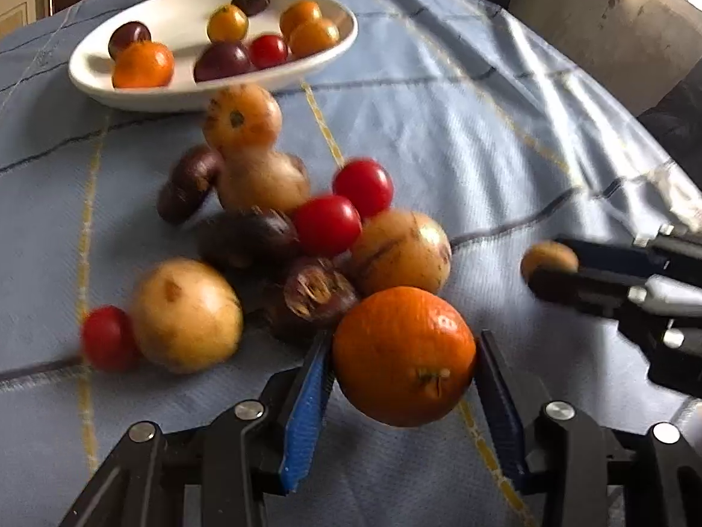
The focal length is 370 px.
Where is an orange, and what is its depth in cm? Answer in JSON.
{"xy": [403, 351], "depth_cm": 9.9}
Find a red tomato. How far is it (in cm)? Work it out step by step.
Pixel: (326, 220)
Opposite edges: (318, 196), (337, 254)
Span in pixels = √((337 - 318)² + (254 - 196)²) = 61 px
Real span ≈ 2.7 cm
Distance from the camera = focal length · real span / span in pixels = 370 · 2.7 / 61 = 16.4 cm
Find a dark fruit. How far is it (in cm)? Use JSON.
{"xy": [223, 60], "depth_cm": 19.5}
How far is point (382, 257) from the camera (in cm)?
15.1
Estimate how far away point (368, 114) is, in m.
0.26
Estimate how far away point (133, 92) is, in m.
0.16
